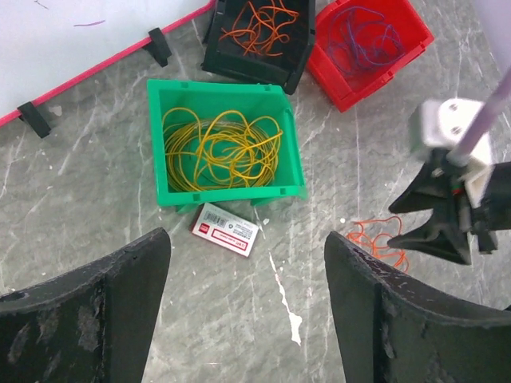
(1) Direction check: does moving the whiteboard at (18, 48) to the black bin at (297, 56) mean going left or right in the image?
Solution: right
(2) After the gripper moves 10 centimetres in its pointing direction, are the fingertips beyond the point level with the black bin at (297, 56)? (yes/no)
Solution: No
